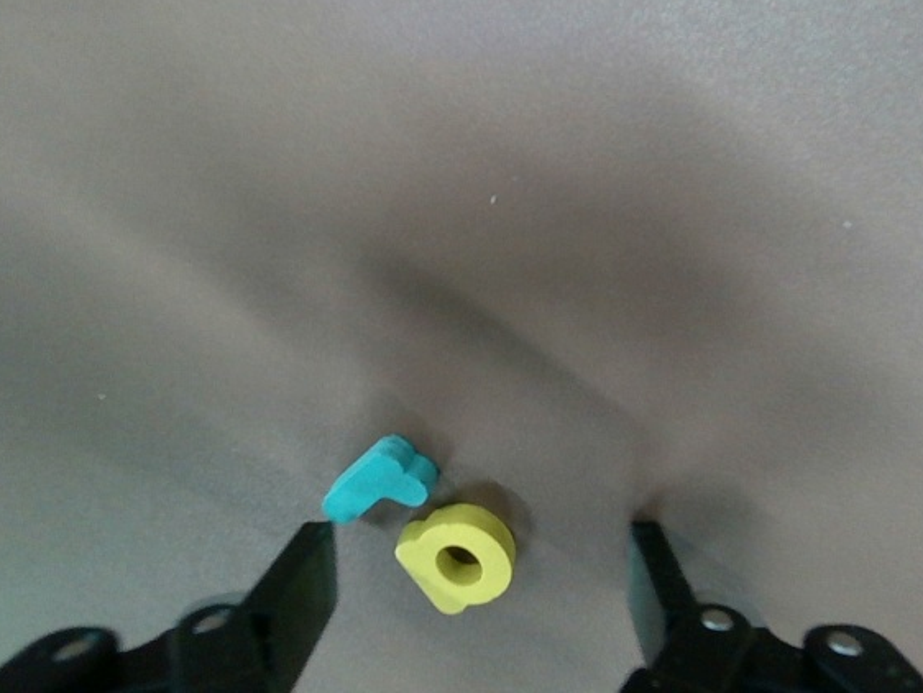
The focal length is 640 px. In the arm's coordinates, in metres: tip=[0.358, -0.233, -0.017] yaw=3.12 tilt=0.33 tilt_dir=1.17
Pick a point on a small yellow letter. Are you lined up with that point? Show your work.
Small yellow letter: pixel (457, 554)
Where the gripper would land: (479, 546)
Offset right in the image ≈ -0.003 m
Offset up in the image ≈ 0.007 m
Image right, in the arm's axes = (cos(yaw), sin(yaw)) = (cos(3.12), sin(3.12)) = (-1.000, 0.022)
Image up, in the arm's axes = (-sin(yaw), cos(yaw)) = (-0.022, -1.000)
Move = offset right × image right + offset up × image up = -0.003 × (-1.000, 0.022) + 0.007 × (-0.022, -1.000) = (0.003, -0.007) m
Target = tip + move = (0.358, -0.233) + (0.003, -0.007) = (0.361, -0.240) m
Distance to move = √(0.003² + (-0.007)²) = 0.008 m
Lined up (within 0.02 m)? 0.008 < 0.02, so yes
